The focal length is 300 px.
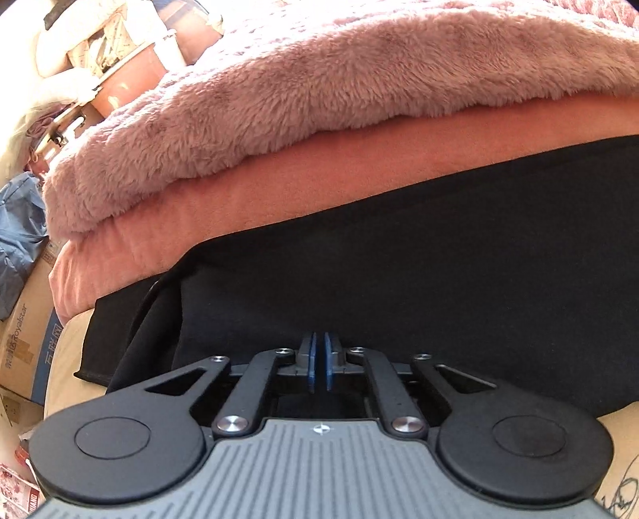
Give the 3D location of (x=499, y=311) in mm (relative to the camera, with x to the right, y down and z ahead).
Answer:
(103, 25, 145)

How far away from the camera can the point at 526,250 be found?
156mm

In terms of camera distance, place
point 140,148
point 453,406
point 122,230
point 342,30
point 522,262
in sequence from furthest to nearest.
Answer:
point 122,230
point 140,148
point 342,30
point 522,262
point 453,406

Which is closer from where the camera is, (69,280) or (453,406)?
(453,406)

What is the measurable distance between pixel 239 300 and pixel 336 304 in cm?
7.3

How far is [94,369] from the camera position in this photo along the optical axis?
226 millimetres

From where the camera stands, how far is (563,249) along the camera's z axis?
14.5 cm

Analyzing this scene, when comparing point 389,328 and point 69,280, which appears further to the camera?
point 69,280

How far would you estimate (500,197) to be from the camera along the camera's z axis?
183 millimetres

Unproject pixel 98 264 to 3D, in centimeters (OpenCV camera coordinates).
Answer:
(-27.5, -0.3, 29.3)

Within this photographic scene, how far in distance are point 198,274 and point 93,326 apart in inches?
6.90

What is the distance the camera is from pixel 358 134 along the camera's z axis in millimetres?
243

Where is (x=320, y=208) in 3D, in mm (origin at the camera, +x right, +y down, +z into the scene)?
(1, -48, 239)

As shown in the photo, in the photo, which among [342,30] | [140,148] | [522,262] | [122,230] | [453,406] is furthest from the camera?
[122,230]

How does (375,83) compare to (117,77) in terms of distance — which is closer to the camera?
(375,83)

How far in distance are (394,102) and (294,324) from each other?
197 mm

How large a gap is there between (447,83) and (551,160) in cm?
11.3

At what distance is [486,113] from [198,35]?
1.823 meters

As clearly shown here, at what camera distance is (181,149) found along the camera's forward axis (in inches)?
9.19

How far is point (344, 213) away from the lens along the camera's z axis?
0.726ft

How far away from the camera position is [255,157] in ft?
0.839

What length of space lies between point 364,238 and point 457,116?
155 millimetres

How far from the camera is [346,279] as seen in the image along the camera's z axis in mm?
192
